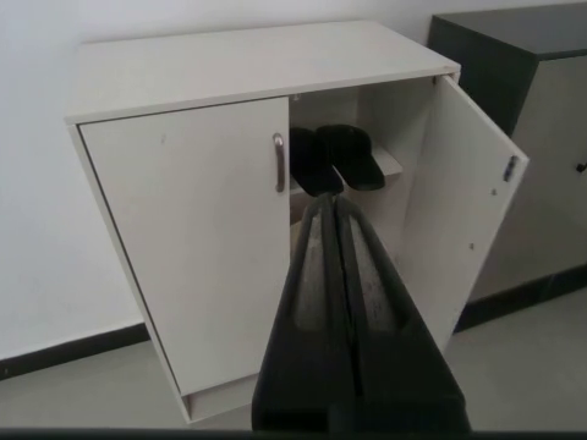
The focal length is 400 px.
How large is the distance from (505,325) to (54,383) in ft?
3.891

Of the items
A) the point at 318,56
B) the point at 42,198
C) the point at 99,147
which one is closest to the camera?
the point at 99,147

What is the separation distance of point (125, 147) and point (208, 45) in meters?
0.237

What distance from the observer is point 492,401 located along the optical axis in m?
0.960

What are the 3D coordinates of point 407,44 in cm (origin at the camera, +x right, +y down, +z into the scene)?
(17.0, -26.0, 59.3)

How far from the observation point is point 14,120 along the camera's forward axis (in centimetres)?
64.4

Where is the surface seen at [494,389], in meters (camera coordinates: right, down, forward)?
(0.505, 0.425, 0.984)

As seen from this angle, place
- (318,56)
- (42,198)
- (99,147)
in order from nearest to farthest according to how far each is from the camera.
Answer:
(99,147) → (318,56) → (42,198)

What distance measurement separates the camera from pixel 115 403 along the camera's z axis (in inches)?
36.70

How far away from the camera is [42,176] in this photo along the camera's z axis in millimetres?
710

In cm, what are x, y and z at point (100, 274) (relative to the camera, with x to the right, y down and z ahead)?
(-41.9, 11.9, 88.1)

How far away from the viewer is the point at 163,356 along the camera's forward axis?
675mm

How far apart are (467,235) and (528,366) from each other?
682 mm

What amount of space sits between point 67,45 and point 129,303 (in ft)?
1.905

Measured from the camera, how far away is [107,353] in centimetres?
101.8

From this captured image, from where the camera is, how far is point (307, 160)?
69.3cm

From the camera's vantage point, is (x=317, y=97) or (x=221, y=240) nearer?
(x=221, y=240)

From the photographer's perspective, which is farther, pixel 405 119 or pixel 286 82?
pixel 405 119

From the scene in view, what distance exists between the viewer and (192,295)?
617 mm

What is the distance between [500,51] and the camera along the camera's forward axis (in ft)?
2.077

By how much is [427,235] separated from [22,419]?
957mm

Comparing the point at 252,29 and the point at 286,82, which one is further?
the point at 252,29

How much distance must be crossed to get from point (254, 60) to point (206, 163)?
0.156m
